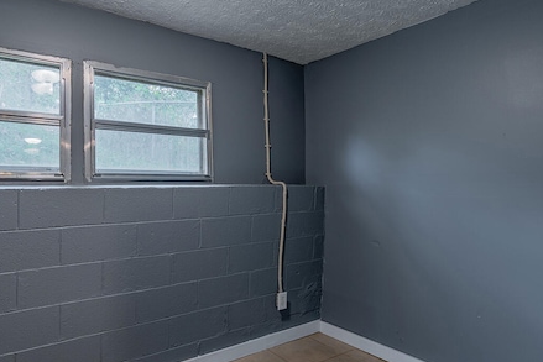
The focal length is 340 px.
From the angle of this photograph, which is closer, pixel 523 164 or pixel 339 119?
pixel 523 164

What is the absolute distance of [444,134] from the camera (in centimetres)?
236

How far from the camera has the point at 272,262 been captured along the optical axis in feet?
8.76

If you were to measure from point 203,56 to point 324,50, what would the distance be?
3.29 feet

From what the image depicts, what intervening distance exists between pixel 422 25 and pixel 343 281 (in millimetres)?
1957

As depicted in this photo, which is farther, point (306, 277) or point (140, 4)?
point (306, 277)

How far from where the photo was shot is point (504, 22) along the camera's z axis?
2.15 meters

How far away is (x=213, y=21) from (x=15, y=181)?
5.17 ft

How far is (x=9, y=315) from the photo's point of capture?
1.55 m

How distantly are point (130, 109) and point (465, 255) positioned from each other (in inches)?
91.6

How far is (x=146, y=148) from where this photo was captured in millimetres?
2292

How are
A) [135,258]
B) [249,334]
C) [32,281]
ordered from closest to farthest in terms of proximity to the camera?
[32,281] → [135,258] → [249,334]

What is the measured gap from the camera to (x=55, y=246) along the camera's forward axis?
1.69 metres

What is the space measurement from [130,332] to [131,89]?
157 centimetres

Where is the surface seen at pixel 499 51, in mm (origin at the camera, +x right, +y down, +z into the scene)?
(1281, -738, 2166)

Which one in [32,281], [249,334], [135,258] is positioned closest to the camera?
[32,281]

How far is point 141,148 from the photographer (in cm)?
227

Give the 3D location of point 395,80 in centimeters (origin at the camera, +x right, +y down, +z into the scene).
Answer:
(87, -71, 261)

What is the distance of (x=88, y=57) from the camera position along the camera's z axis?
2013 millimetres

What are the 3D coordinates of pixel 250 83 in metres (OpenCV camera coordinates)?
(-0.19, -0.79, 2.81)

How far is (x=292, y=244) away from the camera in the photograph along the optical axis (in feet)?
9.23

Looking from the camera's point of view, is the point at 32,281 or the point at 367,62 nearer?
the point at 32,281

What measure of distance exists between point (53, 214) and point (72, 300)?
49 cm
